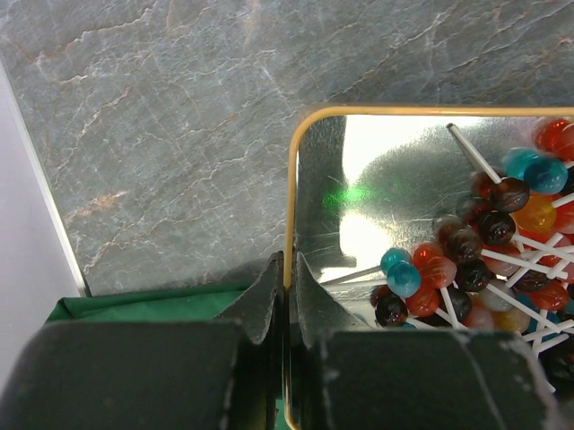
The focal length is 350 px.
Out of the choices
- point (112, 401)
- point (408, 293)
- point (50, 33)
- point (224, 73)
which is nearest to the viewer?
point (112, 401)

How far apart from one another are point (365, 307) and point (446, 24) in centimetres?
14.3

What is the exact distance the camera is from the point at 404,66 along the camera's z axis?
16.9 cm

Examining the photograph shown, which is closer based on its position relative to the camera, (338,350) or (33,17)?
(338,350)

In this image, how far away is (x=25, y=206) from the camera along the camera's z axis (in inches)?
11.34

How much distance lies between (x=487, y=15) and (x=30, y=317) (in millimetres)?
427

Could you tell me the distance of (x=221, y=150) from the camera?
8.37 inches

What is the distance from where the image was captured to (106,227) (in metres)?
0.26

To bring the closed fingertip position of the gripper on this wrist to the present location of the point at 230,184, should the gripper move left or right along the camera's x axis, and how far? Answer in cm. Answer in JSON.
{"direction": "left", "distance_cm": 3.6}

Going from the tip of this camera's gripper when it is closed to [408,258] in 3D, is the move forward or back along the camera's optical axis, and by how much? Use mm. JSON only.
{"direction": "forward", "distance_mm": 25}

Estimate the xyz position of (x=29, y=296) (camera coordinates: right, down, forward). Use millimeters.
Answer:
(-247, 76, 326)

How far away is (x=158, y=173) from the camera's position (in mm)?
232

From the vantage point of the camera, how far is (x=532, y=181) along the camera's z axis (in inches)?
5.78

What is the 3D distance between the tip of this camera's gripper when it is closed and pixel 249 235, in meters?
0.08

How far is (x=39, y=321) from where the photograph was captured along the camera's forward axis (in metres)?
0.33

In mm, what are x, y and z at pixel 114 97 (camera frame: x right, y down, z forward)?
(-115, -77, 225)

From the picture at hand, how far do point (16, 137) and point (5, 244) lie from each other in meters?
0.11

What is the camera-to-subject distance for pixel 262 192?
213 millimetres

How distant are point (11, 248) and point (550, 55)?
1.346ft

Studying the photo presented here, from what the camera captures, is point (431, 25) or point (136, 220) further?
point (136, 220)

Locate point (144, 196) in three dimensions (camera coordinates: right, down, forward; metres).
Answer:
(-0.102, -0.014, 0.241)

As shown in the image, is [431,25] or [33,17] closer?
[431,25]

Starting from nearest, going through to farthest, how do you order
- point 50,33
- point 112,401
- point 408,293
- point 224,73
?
point 112,401, point 408,293, point 224,73, point 50,33

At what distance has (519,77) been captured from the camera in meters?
0.16

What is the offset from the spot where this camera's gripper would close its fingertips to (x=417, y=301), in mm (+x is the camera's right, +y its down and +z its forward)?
(58, 20, 9)

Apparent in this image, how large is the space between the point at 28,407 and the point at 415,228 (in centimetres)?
16.9

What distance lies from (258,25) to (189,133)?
7.4 cm
